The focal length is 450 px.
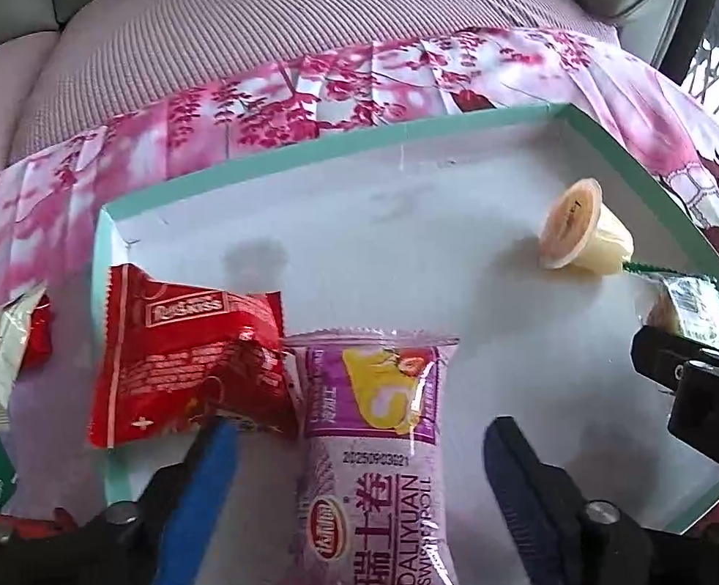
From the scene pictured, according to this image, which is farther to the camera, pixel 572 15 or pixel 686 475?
pixel 572 15

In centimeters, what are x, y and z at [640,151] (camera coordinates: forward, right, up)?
(27.6, 20.8, 10.7)

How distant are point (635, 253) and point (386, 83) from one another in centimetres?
21.3

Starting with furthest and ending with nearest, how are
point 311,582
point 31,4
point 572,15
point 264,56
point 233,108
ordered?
point 31,4, point 572,15, point 264,56, point 233,108, point 311,582

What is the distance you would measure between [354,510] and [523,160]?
0.23 metres

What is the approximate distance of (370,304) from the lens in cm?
20.1

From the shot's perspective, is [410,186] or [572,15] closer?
[410,186]

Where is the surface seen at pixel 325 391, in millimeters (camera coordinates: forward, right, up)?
(140, -11, -31)

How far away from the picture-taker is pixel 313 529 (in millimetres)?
115

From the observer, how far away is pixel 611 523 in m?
0.07

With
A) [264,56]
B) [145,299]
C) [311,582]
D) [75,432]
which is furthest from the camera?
[264,56]

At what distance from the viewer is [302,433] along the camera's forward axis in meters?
0.14

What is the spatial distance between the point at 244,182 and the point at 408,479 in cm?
16.9

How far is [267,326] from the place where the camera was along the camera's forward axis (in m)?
0.15

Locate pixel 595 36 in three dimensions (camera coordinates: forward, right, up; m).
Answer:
(0.484, 0.324, 0.355)

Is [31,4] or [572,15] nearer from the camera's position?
[572,15]

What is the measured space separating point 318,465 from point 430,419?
38mm

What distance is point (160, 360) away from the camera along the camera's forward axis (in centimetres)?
13.0

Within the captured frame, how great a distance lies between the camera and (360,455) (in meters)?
0.13

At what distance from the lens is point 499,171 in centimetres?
25.4

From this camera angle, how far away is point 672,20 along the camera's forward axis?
0.52m

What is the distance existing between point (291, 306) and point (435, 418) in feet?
0.29

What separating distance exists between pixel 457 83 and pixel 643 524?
1.033 feet
